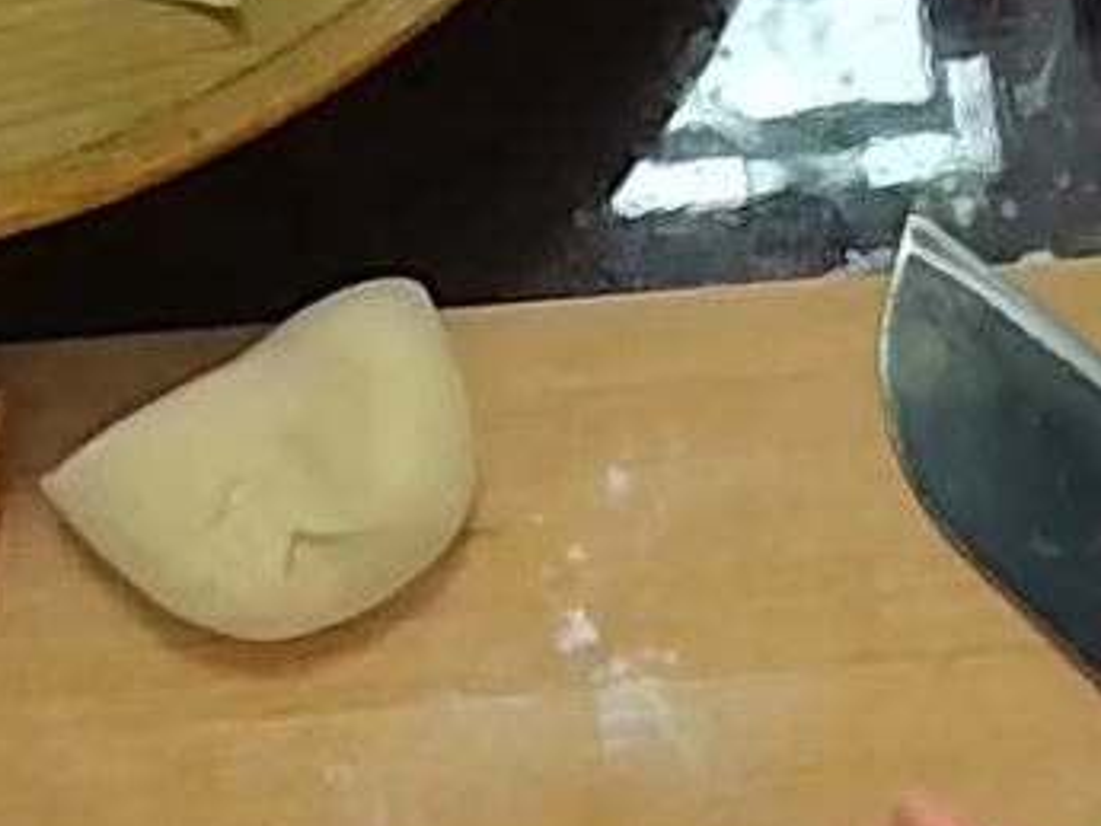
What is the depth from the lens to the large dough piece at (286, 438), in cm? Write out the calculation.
Opposite edges: (80, 543), (446, 325)
Actual size across the line of sight ≈ 9.8 cm
Apparent size = √((446 - 80)² + (543 - 325)²) = 426 px
Focal length ≈ 1980 px
Distance = focal length × actual size / apparent size = 1980 × 9.8 / 426 = 45.5 cm
